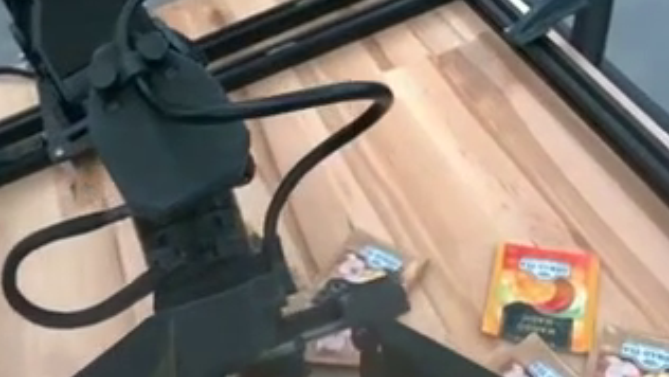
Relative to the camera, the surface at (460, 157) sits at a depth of 22.7 inches.
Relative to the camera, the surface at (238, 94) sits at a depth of 26.3 inches.
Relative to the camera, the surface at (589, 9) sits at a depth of 25.3 inches.
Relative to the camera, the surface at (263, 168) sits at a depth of 23.6 inches.
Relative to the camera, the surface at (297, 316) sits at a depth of 13.5 inches.
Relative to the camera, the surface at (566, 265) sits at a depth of 19.7 inches.
